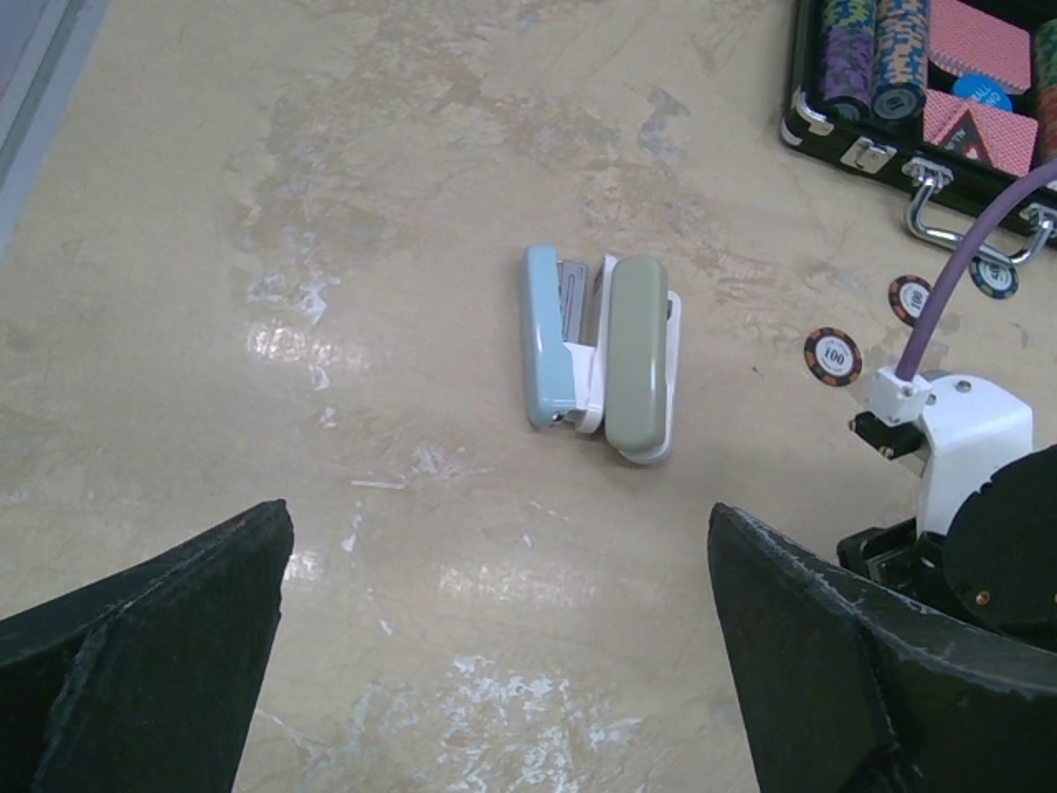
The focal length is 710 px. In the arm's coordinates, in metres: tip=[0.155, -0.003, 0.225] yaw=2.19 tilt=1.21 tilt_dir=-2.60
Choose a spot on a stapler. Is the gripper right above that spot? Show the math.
Stapler: at (601, 379)
Spot straight below the gripper: (425, 606)
Gap right in the image ≈ 0.084 m
Gap up in the image ≈ 0.114 m
Image right, in the arm's axes = (cos(yaw), sin(yaw)) = (cos(2.19), sin(2.19)) = (-0.580, 0.814)
Image up, in the arm's axes = (-sin(yaw), cos(yaw)) = (-0.814, -0.580)
Move = gap right × image right + gap up × image up = 0.084 × (-0.580, 0.814) + 0.114 × (-0.814, -0.580) = (-0.142, 0.002) m
Goal = tip + move = (0.155, -0.003) + (-0.142, 0.002) = (0.013, -0.001) m
Length of the move = √((-0.142)² + 0.002²) = 0.142 m
Lined up (within 0.02 m)? 0.142 ≥ 0.02, so no
